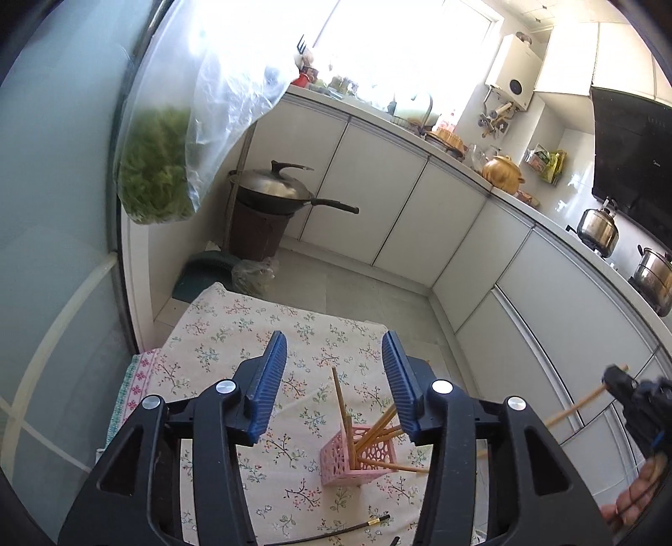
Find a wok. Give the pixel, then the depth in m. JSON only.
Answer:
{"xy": [277, 191], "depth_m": 0.844}

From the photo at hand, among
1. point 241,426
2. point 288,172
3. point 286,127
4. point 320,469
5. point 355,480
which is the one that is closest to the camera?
point 241,426

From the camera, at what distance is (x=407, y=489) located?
31.8 centimetres

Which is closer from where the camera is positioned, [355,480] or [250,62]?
[250,62]

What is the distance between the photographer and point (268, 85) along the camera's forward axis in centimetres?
20.5

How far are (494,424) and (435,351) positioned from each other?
1.182 meters

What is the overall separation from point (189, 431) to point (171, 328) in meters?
0.788

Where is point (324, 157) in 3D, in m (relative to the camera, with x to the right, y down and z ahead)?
(-0.051, -0.510, 1.048)

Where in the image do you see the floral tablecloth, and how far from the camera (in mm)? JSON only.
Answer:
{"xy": [234, 327], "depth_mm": 473}

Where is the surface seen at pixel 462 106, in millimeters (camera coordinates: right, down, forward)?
(859, -1141, 1336)

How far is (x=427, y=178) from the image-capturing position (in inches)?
43.46

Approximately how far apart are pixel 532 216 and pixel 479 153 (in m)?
0.767

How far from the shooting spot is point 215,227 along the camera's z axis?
106.0 centimetres

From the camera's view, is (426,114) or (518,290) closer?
(518,290)

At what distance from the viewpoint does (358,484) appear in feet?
0.990

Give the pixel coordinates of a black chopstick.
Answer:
(336, 533)

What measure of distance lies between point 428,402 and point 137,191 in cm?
23.3

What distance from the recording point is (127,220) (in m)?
0.252

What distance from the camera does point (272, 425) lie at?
1.156 ft

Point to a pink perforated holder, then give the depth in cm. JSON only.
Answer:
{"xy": [350, 455], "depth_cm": 26.4}

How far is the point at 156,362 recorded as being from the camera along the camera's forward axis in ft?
1.111
